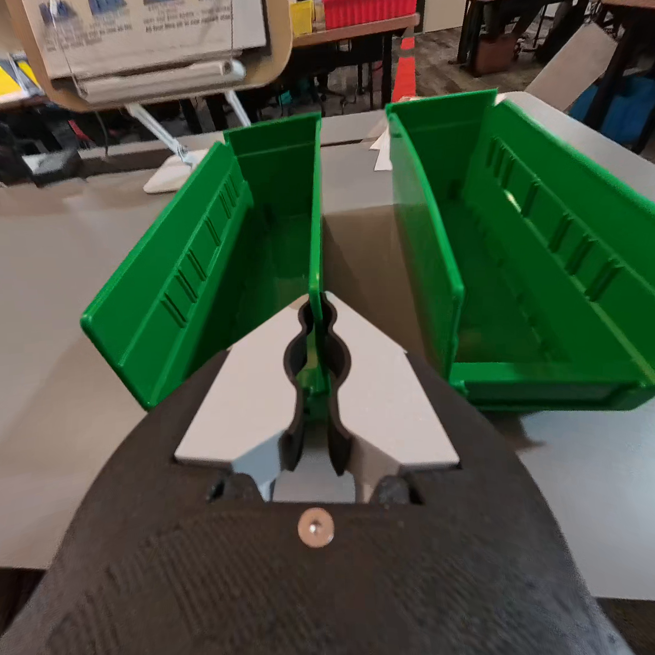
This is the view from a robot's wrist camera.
Could you check which is nearer to the camera, the sheet @ (143, 30) or the spot at (450, 291)? Use a full sentence.

Of the spot at (450, 291) and the sheet @ (143, 30), the one nearer the lens is the spot at (450, 291).

Could you check which is nearer to the camera, the spot at (100, 404) or the spot at (404, 2)? Use a full sentence.

Of the spot at (404, 2) and the spot at (100, 404), the one nearer the lens is the spot at (100, 404).

Could you check which is nearer to the camera, the spot at (347, 315) or the spot at (586, 565)? Use a full sentence.

Of the spot at (586, 565) and the spot at (347, 315), the one nearer the lens is the spot at (347, 315).

Estimate the distance that separates the sheet @ (143, 30) and the spot at (100, 404). [meters] Use a full sentence.

Measured in 3D, the distance from the sheet @ (143, 30) to the spot at (100, 404) is 0.423 metres.

The spot at (467, 260) is less than 0.1 metres from camera, true?

no

What's the depth of the spot at (66, 365) in this frame? [meters] Use a full sentence.

The distance from the camera to the spot at (66, 365) is 0.251 metres.

I'd like to know the distance between the spot at (450, 291) and the spot at (467, 260). [meters] Use a full sentence.

The spot at (450, 291) and the spot at (467, 260) sit about 0.183 metres from each other.

